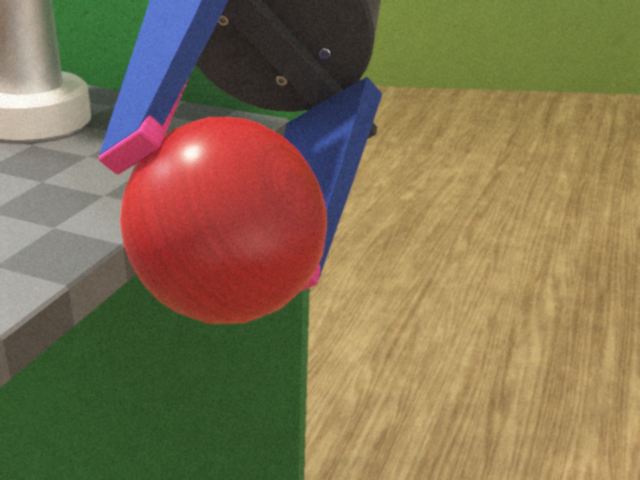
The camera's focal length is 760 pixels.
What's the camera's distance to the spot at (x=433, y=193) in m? Around 2.44 meters.
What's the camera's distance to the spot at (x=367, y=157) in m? Around 2.69 meters.
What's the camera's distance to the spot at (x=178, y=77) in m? Around 0.22 meters.
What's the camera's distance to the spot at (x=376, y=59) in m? Around 3.36 meters.
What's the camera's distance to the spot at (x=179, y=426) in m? Around 0.98 meters.
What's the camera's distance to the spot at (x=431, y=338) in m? Around 1.76 meters.
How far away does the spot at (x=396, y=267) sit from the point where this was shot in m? It's 2.03 meters away.
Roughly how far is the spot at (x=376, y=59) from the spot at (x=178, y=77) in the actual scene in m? 3.24 meters or so.
